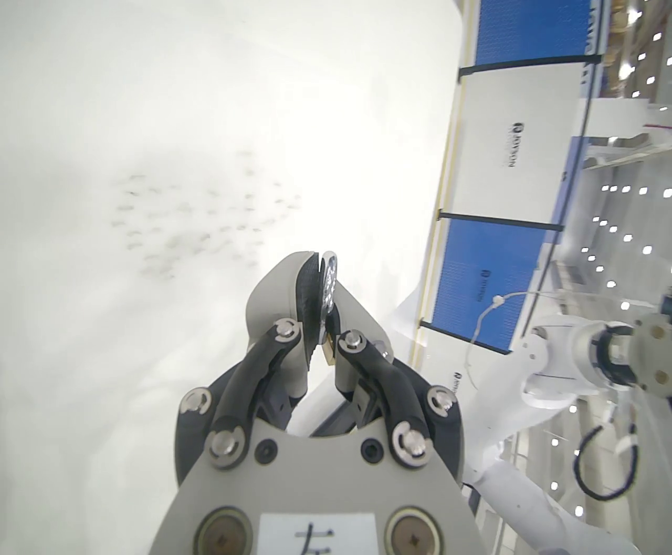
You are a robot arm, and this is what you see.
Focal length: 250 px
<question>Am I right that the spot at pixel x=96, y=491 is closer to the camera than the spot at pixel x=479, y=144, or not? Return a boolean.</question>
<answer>true</answer>
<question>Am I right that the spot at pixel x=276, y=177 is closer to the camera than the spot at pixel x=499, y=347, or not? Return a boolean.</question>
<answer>true</answer>
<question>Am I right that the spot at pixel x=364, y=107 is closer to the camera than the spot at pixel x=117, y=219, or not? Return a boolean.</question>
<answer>false</answer>
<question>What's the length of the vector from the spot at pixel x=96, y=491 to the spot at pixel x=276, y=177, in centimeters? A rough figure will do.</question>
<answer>It comes to 27 centimeters.</answer>
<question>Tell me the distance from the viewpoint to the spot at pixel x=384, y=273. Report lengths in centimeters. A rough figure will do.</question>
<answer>Depth: 48 centimeters.</answer>
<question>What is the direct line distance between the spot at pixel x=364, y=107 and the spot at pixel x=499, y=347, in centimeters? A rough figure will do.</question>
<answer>Straight line: 340 centimeters.</answer>
